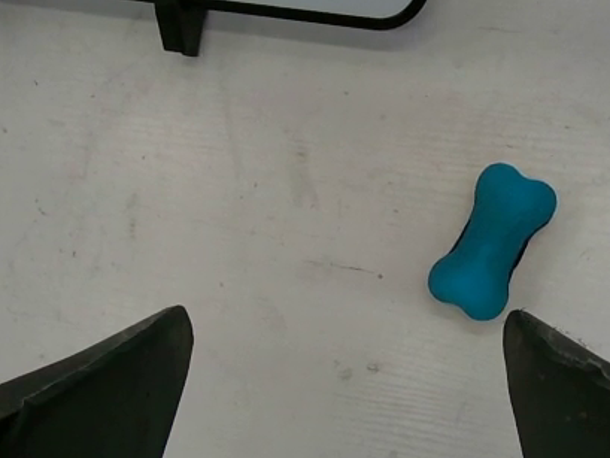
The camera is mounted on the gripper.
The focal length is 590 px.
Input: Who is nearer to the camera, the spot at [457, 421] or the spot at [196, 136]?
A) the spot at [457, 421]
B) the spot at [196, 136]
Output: A) the spot at [457, 421]
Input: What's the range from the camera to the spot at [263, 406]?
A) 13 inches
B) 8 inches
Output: A) 13 inches
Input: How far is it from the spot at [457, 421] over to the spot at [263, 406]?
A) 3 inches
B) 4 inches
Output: B) 4 inches
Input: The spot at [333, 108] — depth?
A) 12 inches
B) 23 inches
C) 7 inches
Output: A) 12 inches
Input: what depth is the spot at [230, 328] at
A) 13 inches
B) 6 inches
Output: A) 13 inches
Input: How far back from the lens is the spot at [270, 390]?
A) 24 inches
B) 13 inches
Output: B) 13 inches
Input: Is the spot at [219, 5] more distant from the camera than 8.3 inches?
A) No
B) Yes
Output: B) Yes
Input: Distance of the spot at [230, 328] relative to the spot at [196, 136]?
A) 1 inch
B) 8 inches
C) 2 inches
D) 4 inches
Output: D) 4 inches
